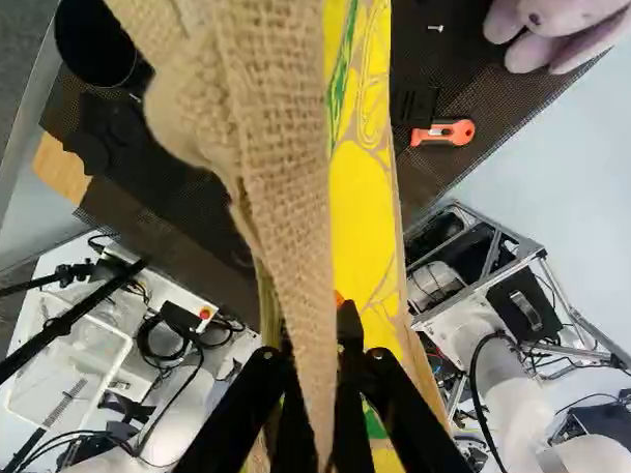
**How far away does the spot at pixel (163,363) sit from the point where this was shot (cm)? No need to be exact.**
75 centimetres.

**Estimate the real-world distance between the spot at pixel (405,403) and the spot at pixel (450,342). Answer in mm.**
741 millimetres or so.

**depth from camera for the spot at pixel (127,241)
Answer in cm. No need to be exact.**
It's 51 centimetres away.

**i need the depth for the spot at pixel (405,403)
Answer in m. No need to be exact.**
The camera is 0.10 metres from the spot at pixel (405,403).

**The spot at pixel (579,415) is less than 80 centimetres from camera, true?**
nope

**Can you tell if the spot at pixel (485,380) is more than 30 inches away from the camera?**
nope

